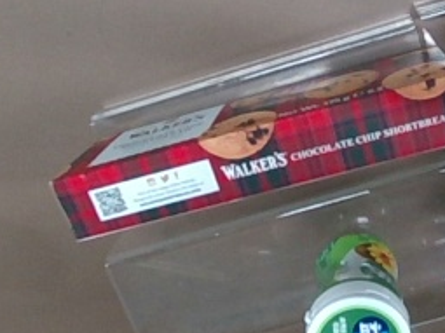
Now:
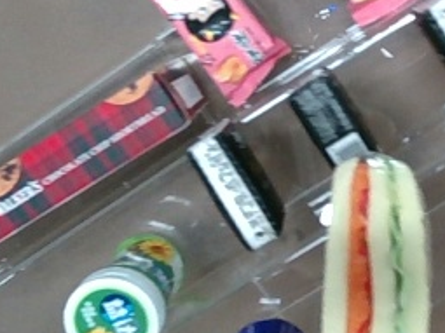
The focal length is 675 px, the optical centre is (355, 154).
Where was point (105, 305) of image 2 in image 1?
[360, 326]
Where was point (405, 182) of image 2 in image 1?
out of view
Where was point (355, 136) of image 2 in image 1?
out of view
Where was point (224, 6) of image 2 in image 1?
out of view
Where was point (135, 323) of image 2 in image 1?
out of view
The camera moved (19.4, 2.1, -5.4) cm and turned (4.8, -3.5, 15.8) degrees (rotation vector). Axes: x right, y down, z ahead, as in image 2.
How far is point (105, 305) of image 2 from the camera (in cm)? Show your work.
Match in image 1: (360, 326)
Lens distortion: small
With the camera's turn undone = (360, 326) rotated by (-4.8, 3.5, -15.8) degrees = (457, 374)
Disparity in x = 457 − 105 = 352 px
Pixels from centre = 457 − 355 = 102 px
Depth = (focal length × move right − pixels from centre × move ahead) ÷ disparity = (675 × 19.4 − 102 × (-5.4)) ÷ 352 = (13095 − (-550.8)) ÷ 352 = 13645.8 ÷ 352 = 38.8 cm
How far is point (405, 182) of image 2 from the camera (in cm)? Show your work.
Match in image 1: out of view, so can't triangulate
Estimated depth ≈ 36.9 cm
